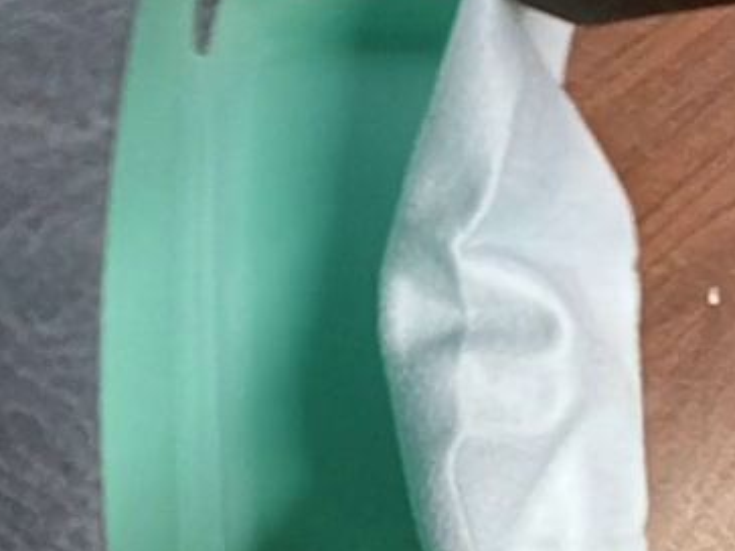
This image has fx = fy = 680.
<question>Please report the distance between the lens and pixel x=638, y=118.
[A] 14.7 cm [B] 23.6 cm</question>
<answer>A</answer>
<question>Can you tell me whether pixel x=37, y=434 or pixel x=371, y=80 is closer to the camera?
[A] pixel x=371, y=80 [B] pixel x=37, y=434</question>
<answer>B</answer>
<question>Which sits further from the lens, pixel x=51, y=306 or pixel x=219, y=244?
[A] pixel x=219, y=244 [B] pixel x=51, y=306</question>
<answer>A</answer>
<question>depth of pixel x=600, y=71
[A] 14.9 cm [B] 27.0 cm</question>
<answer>A</answer>
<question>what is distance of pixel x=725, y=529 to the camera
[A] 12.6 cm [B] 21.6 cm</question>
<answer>A</answer>
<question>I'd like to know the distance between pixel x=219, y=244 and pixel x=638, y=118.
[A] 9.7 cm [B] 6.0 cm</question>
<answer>A</answer>
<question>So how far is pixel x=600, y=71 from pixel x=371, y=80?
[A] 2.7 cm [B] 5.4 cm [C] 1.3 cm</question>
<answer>B</answer>
